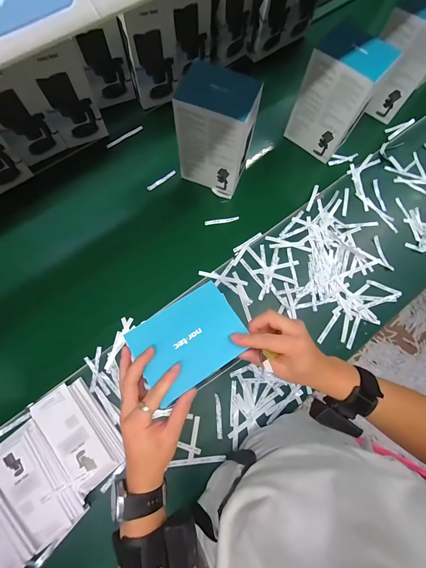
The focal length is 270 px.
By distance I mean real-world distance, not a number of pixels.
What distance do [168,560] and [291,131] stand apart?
90.0 centimetres

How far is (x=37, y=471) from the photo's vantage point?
49.6 centimetres

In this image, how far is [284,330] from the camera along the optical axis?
1.154 feet

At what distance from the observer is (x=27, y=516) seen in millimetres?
474

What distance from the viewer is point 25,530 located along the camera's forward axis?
46.8 centimetres

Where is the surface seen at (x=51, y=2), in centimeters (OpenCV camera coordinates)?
(-5.2, -9.1, 8.7)

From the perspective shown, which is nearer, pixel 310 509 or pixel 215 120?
pixel 310 509

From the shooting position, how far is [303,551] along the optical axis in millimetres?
259

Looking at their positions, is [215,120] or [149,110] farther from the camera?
[149,110]

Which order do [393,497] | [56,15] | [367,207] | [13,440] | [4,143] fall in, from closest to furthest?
[56,15] < [393,497] < [13,440] < [4,143] < [367,207]

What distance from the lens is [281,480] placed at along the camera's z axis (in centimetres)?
34.0

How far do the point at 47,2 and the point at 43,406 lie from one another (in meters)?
0.62

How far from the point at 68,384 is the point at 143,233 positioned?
458 millimetres

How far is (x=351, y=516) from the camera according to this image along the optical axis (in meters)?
0.27

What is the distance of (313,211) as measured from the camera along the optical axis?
2.287ft

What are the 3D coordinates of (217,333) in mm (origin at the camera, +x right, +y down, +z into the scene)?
(7, 68, 367)

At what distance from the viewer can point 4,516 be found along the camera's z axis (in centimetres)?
46.6

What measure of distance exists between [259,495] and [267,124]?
2.786 ft

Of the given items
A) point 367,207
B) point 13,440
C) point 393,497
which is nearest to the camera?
point 393,497

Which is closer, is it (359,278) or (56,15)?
(56,15)

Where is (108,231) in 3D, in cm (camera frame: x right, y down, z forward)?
(-30.7, -15.4, 78.5)

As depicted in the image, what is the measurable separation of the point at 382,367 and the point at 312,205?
100.5 centimetres

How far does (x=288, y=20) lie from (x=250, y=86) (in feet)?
1.60
